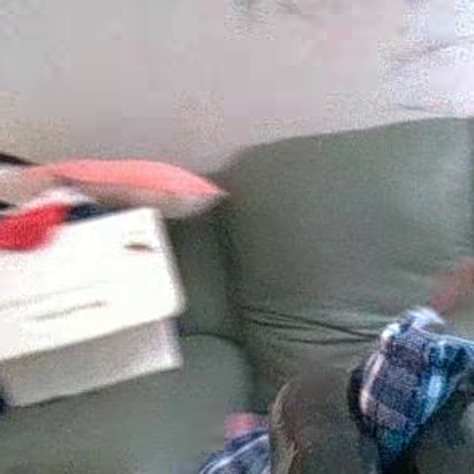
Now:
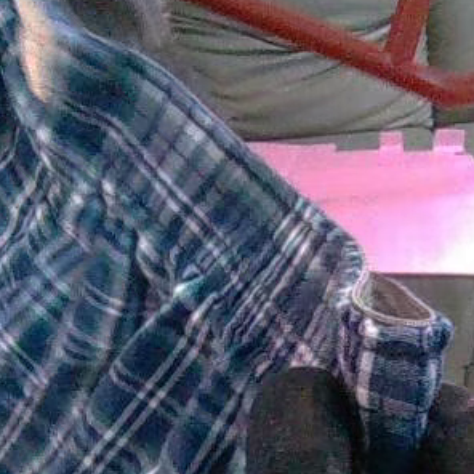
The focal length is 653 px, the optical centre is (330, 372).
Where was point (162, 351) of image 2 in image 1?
out of view
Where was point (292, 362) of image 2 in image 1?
out of view
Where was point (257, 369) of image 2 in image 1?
out of view
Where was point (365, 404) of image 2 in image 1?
moved
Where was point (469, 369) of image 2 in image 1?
out of view
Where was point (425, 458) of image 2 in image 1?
on the gripper
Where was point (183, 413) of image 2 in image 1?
out of view
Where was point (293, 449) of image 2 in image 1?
on the gripper
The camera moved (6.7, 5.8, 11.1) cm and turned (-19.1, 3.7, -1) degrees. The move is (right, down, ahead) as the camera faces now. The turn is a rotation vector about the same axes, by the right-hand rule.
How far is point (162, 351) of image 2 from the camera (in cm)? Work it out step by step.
In image 1: out of view, so can't triangulate
Estimated depth ≈ 14.1 cm
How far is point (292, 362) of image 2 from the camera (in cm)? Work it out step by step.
In image 1: out of view, so can't triangulate
Estimated depth ≈ 11.8 cm
